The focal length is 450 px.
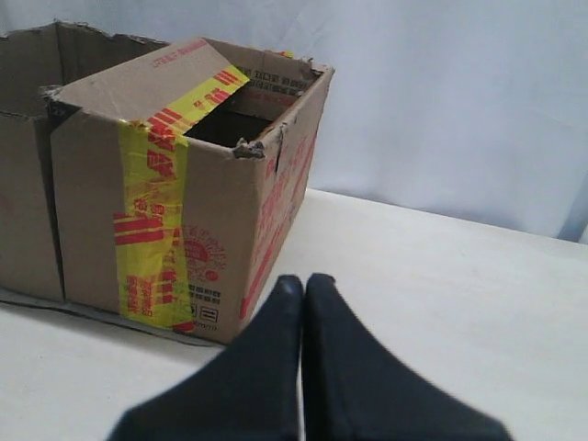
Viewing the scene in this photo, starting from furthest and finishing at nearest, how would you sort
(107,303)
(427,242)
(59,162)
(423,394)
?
(427,242), (107,303), (59,162), (423,394)

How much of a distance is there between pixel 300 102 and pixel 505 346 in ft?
1.090

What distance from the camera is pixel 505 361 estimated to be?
462 millimetres

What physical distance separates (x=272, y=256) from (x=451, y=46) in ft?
1.206

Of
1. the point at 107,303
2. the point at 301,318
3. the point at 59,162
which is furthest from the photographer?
the point at 107,303

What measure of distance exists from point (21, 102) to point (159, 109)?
0.304 metres

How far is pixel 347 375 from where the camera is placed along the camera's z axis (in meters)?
0.069

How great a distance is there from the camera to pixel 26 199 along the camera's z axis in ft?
1.300

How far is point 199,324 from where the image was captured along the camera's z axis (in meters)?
0.431

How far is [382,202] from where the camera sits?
734 millimetres

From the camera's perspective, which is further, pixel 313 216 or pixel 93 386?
pixel 313 216

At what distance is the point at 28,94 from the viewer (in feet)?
2.063

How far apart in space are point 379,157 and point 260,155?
1.316 feet

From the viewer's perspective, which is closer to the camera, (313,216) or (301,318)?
(301,318)

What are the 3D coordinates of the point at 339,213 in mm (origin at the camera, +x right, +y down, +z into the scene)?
(70, 17, 679)

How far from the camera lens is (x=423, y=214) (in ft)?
2.322

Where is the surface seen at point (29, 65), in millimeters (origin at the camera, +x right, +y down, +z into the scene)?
(-357, -186, 620)

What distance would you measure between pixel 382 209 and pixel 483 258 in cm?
16.1

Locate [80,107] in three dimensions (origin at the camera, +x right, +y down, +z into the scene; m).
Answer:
(-0.159, -0.071, 0.342)

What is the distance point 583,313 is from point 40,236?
0.598 meters

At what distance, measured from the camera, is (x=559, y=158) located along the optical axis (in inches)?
25.62

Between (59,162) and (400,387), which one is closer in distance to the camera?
(400,387)

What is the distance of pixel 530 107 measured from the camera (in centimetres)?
62.6
